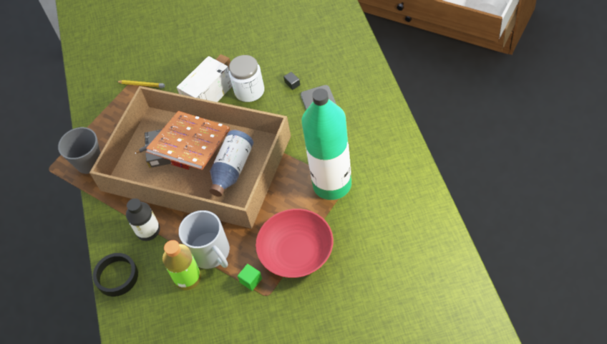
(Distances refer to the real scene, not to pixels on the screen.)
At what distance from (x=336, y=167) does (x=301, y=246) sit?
0.19m

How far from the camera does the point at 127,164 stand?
178.1cm

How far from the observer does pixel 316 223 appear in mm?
1614

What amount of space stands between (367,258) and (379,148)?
28.3 cm

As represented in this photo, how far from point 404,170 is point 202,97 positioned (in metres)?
0.51

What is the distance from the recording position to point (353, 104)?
5.956 ft

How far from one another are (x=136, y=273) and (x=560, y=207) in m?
1.58

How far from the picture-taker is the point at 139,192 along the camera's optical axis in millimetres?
1687

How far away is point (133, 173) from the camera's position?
1765mm

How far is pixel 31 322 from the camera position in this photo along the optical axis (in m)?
2.55

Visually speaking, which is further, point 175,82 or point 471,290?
point 175,82

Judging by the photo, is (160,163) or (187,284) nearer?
(187,284)

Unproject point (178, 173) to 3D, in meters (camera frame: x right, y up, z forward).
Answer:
(-0.290, -0.004, 1.750)

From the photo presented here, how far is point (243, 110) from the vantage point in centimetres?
174.8

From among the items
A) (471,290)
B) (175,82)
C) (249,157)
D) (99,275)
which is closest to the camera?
(471,290)

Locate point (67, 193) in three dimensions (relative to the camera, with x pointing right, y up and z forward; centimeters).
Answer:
(-88.6, -7.9, 283.6)

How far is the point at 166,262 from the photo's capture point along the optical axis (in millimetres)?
1509
